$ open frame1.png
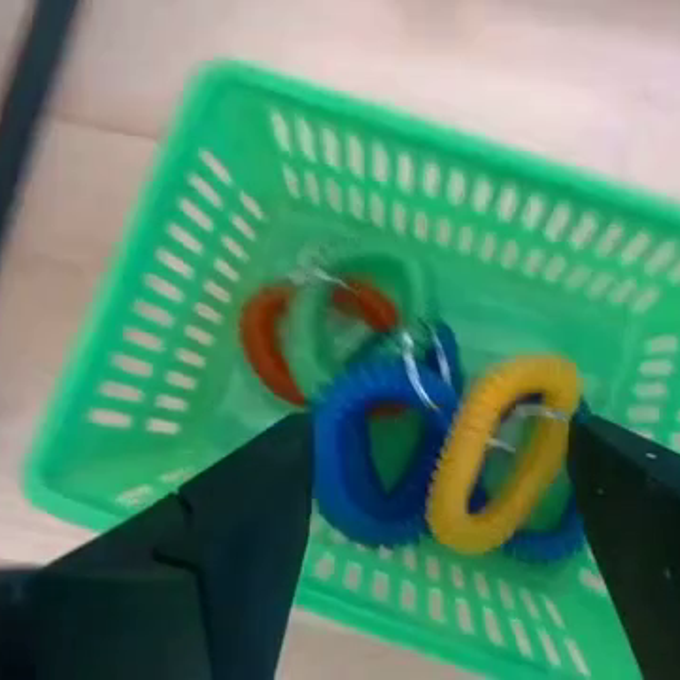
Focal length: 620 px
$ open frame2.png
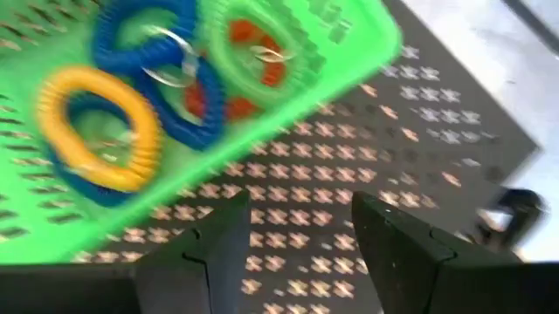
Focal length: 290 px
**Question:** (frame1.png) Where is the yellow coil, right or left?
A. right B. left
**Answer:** A. right

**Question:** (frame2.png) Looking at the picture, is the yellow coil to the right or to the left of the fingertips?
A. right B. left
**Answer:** B. left

